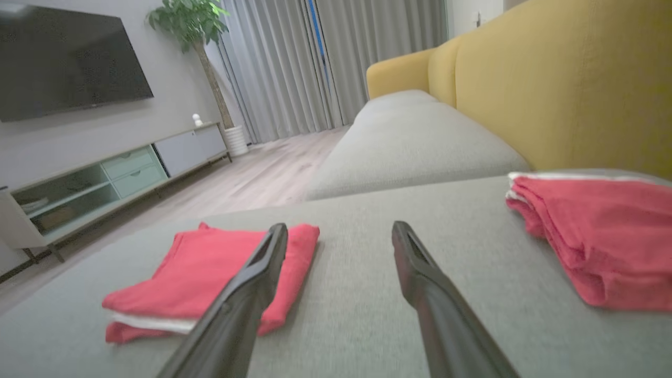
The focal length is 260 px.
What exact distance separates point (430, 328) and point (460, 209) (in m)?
0.300

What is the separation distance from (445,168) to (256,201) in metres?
1.317

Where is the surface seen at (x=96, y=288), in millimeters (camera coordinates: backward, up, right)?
(-376, -118, -360)

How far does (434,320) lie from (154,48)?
11.640ft

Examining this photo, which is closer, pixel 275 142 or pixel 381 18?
pixel 381 18

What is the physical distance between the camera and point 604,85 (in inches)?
16.17

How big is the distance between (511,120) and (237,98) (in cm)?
389.7

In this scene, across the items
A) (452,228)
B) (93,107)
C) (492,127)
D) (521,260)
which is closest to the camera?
(521,260)

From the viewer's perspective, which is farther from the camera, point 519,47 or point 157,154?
point 157,154

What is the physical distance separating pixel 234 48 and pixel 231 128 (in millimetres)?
1215

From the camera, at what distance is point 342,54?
3.267 metres

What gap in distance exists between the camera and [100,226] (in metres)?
1.980

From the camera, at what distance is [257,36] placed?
335.5 cm

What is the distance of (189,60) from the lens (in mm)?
2992

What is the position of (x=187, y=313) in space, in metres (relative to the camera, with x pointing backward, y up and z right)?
(-0.240, -0.097, -0.139)

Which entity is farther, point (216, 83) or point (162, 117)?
point (216, 83)

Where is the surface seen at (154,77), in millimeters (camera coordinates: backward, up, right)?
(-2527, 1328, -1820)

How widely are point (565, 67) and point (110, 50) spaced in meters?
3.008

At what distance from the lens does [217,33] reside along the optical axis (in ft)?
9.152

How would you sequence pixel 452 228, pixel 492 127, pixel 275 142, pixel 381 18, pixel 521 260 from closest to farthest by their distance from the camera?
pixel 521 260 → pixel 452 228 → pixel 492 127 → pixel 381 18 → pixel 275 142

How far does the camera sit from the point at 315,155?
7.966ft

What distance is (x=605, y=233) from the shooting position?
0.199m

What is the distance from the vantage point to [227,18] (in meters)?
3.313
